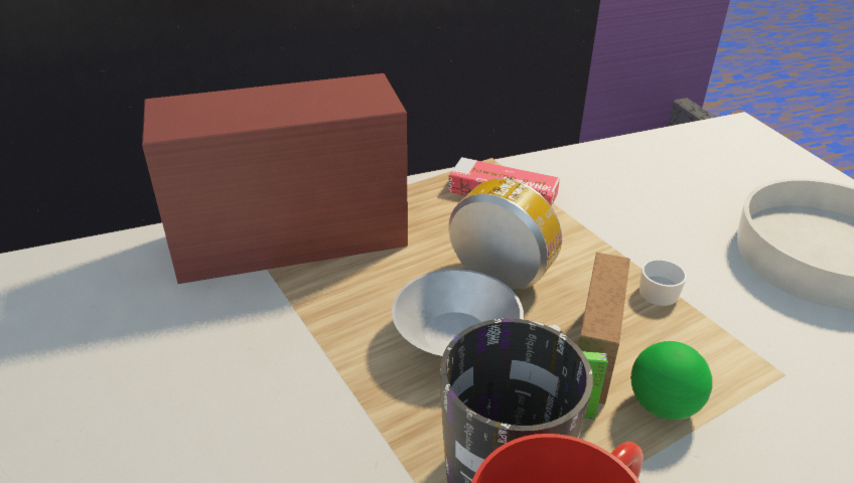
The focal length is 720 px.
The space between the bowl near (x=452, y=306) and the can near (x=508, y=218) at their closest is 1.5 centimetres.
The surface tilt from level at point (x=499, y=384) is 86 degrees.
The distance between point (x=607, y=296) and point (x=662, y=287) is 8.8 centimetres.
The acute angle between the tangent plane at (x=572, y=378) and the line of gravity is 2 degrees.
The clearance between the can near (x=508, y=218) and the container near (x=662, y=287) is 6.7 centimetres.
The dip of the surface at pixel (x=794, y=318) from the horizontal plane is 0 degrees.
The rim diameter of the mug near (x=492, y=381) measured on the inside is 7.3 centimetres.
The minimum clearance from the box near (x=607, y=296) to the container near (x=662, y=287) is 3.1 centimetres.
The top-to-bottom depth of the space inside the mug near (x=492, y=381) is 9.1 centimetres.
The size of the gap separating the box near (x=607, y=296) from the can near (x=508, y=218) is 3.1 centimetres.
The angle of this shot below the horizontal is 37 degrees.
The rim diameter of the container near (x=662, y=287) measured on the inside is 3.1 centimetres.
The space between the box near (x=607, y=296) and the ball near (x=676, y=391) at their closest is 1.2 centimetres.
